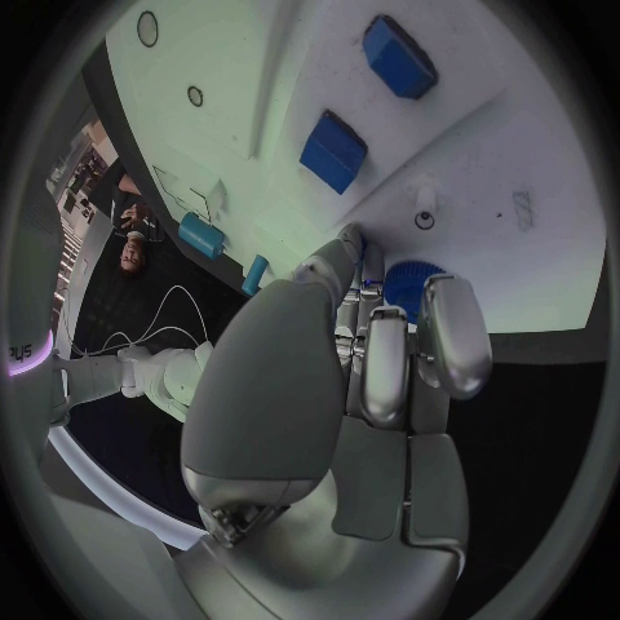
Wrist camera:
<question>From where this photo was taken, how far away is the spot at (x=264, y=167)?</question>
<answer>4.1 in</answer>
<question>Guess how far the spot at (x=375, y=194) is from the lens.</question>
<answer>3.4 in</answer>
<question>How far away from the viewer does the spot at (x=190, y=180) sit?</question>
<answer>4.6 in</answer>
